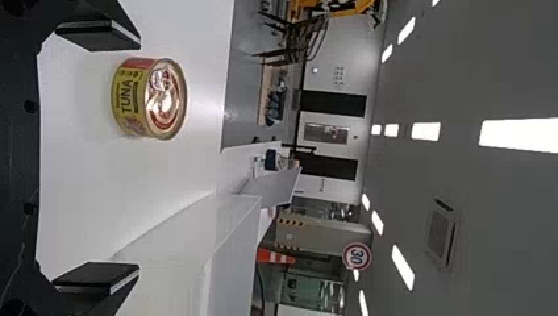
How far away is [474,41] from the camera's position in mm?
3565

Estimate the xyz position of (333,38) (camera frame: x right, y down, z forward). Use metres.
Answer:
(1.854, -4.041, 9.699)

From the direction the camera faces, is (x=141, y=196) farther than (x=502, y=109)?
No

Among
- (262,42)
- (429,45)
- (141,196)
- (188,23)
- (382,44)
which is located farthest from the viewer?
(382,44)

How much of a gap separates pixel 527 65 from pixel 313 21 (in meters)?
2.255

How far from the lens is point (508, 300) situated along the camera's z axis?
2368 millimetres

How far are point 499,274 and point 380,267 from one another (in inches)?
165.46

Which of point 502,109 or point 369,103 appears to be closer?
point 502,109

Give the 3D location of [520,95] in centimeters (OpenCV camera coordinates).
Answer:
(220.3, -56.3, 257.6)

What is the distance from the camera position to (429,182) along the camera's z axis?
14.325 feet

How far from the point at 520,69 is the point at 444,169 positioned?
162.1cm

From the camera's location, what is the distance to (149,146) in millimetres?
327

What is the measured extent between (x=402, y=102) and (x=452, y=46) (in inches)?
95.27

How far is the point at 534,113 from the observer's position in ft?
7.732

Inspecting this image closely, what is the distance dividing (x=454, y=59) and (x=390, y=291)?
4.284 m

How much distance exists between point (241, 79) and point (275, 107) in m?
1.494

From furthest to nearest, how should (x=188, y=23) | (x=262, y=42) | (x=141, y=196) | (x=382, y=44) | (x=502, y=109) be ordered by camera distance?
(x=382, y=44) → (x=262, y=42) → (x=502, y=109) → (x=188, y=23) → (x=141, y=196)

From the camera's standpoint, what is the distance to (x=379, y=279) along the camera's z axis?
251.07 inches

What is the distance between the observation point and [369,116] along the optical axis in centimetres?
969.7

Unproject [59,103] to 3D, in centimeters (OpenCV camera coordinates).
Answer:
(-16.9, -4.1, 21.7)

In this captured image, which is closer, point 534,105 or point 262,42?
point 534,105

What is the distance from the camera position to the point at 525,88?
2510mm

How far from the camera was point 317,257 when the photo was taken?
1171.6 centimetres
